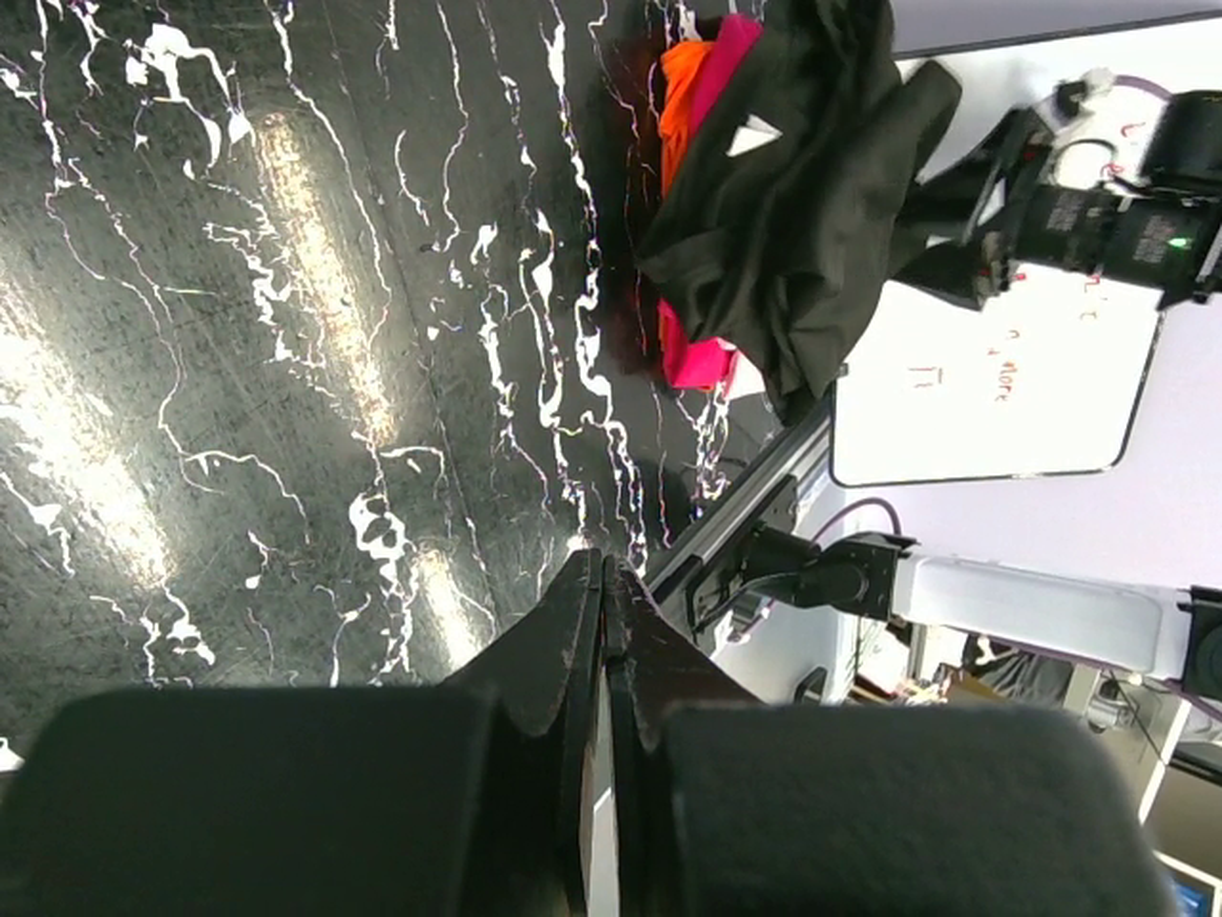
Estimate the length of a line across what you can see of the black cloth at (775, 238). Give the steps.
Real size ≈ 20.2 cm
Endpoints: (708, 336), (895, 64)
Apparent size = √((895 - 708)² + (336 - 64)²) = 330 px
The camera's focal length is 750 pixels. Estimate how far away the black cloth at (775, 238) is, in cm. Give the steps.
Depth = focal length × real size / apparent size = 750 × 20.2 / 330 = 45.9 cm
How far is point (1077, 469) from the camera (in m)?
0.764
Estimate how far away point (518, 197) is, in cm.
37.6
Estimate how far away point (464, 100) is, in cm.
33.6
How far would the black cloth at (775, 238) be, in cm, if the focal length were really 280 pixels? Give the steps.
Depth = focal length × real size / apparent size = 280 × 20.2 / 330 = 17.1 cm
